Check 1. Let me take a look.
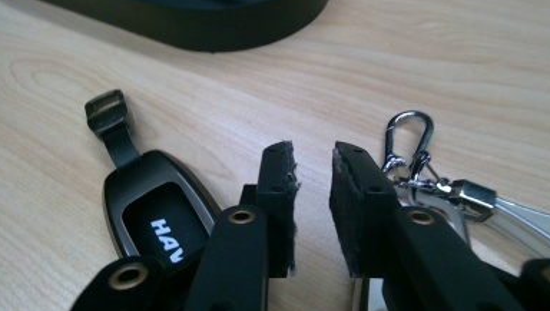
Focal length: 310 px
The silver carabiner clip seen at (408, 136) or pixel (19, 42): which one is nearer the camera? the silver carabiner clip seen at (408, 136)
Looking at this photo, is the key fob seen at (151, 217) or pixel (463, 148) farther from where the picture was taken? pixel (463, 148)
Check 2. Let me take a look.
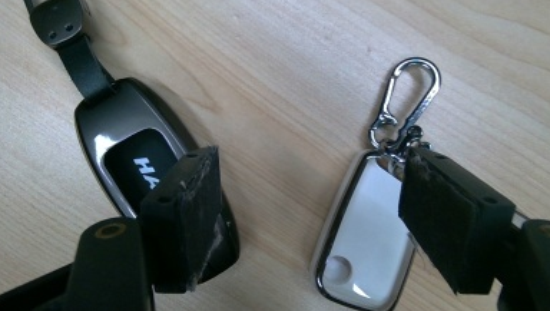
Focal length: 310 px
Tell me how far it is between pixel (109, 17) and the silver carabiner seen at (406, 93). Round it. around 14cm
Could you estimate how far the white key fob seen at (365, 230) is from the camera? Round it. around 13cm
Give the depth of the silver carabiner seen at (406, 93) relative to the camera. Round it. around 14cm
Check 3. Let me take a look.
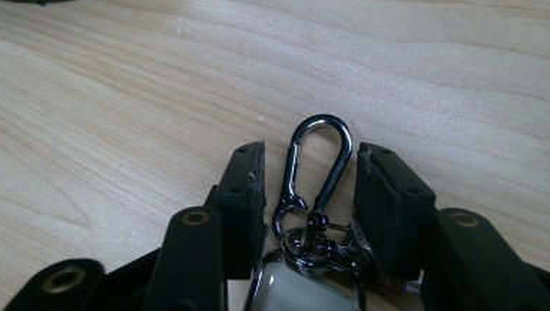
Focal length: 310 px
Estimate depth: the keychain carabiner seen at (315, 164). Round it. around 11cm
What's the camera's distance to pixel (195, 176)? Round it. around 12cm
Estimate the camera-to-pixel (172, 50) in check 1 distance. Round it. around 20cm
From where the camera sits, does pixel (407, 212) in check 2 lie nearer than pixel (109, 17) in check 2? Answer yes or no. yes
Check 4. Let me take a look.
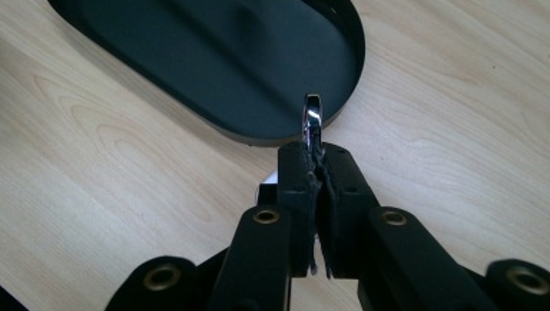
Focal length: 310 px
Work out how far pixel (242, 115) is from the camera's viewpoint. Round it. around 26cm
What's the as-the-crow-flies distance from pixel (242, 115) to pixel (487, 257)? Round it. around 23cm
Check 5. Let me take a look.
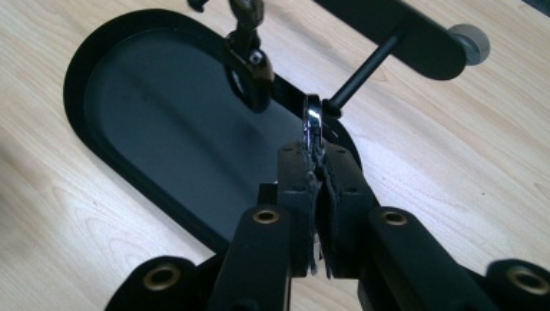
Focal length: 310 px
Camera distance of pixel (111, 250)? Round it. around 28cm
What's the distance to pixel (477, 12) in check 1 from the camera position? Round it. around 20cm
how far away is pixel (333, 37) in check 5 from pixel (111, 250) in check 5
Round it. around 30cm
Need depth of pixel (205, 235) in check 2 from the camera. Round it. around 8cm
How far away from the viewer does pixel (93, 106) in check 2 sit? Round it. around 12cm
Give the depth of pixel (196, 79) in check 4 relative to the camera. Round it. around 27cm
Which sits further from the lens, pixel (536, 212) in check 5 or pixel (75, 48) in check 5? pixel (75, 48) in check 5
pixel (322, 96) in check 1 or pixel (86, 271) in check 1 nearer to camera pixel (86, 271) in check 1
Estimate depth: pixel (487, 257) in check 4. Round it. around 24cm
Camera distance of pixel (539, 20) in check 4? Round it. around 28cm
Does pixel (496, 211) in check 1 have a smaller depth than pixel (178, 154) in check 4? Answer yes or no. yes
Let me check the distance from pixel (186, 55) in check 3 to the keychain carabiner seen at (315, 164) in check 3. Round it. around 6cm
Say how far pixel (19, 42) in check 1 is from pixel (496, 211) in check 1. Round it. around 30cm
